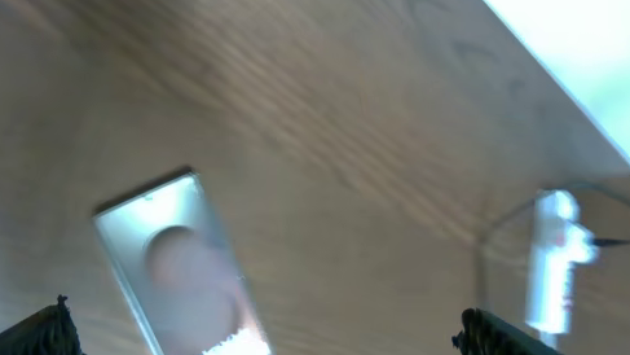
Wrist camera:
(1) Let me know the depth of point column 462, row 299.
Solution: 20.5in
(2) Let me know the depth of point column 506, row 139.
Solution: 24.6in
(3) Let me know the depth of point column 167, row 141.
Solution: 11.8in
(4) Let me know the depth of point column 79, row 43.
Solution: 10.5in
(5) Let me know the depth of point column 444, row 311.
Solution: 19.5in
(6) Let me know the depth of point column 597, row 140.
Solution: 33.7in
